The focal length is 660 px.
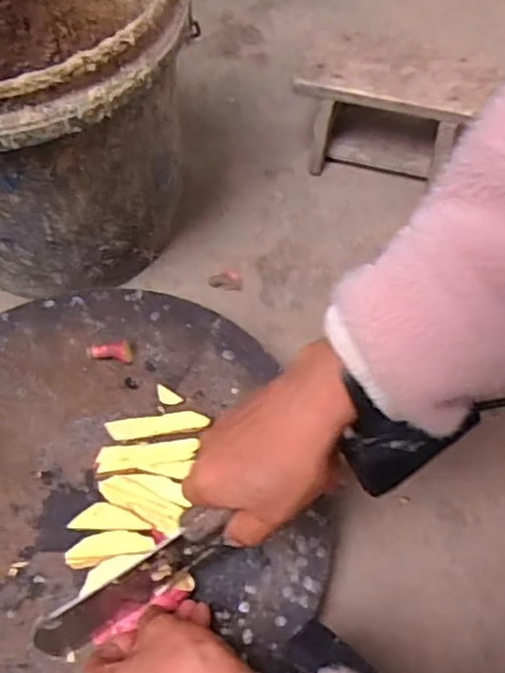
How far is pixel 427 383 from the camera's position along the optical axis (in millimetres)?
307

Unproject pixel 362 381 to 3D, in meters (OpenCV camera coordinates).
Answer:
(0.051, 0.021, 0.313)

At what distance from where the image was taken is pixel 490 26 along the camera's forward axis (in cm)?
80.1

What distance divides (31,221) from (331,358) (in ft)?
0.945

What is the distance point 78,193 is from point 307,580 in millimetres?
329

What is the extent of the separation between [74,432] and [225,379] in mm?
128

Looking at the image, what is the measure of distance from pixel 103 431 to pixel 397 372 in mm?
287

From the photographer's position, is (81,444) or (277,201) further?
(277,201)

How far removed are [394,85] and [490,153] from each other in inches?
14.25

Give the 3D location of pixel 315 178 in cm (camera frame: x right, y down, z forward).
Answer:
(6.5, -16.6, 70.1)

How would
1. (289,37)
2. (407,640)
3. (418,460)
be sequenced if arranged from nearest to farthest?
(418,460) < (407,640) < (289,37)

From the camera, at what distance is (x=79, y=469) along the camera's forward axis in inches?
19.83

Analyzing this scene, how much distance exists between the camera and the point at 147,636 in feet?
1.247

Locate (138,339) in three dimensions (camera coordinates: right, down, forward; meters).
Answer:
(-0.097, 0.003, 0.558)

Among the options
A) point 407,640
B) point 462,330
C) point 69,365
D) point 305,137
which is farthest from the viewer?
point 305,137

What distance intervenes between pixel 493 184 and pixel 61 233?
0.342 metres

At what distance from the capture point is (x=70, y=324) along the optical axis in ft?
1.851

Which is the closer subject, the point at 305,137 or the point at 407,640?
the point at 407,640

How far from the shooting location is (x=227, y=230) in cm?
66.4

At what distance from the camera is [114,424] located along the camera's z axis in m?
0.518

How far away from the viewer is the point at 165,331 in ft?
1.848

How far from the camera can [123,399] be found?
0.533m

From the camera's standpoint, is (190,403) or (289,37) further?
(289,37)
